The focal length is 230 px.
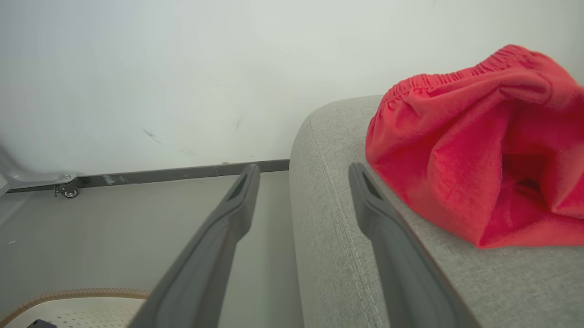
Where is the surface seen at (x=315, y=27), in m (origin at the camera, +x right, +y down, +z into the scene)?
(0.055, -0.381, 0.552)

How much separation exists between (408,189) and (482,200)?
0.053 m

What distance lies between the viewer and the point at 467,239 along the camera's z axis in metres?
0.147

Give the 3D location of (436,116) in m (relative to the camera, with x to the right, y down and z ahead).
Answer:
(0.092, -0.042, 0.143)

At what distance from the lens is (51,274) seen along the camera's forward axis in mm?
550

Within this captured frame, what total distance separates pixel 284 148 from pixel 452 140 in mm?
654

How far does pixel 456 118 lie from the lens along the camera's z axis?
5.48 inches

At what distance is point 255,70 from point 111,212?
2.078 feet

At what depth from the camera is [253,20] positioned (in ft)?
1.759

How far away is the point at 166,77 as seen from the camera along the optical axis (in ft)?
1.981

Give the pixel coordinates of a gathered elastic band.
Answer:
(419, 85)

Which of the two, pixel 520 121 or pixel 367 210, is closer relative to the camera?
pixel 367 210

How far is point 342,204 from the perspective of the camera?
0.740 ft

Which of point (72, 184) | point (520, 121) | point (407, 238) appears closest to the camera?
point (407, 238)

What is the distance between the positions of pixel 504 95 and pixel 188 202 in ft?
2.547

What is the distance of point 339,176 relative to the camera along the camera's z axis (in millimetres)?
249

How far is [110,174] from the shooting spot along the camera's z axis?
78.9 centimetres

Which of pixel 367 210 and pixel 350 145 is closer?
pixel 367 210
